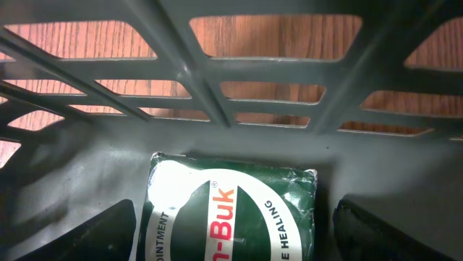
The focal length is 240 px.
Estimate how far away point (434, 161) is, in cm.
8.9
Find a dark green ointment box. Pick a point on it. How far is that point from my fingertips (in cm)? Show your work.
Where the fingertips would meet: at (231, 214), depth ≈ 9.5 cm
Dark green ointment box: at (228, 209), depth ≈ 8.2 cm
Forward = object depth − fingertip depth = 8.2 − 9.5 = -1.3 cm
Right of the fingertips ≈ -0.1 cm
Down from the fingertips ≈ -0.6 cm
Total distance = √(forward² + right² + down²) = √((-1.3)² + (-0.1)² + (-0.6)²) = 1.4 cm
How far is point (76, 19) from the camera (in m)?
0.04
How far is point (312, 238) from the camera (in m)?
0.08
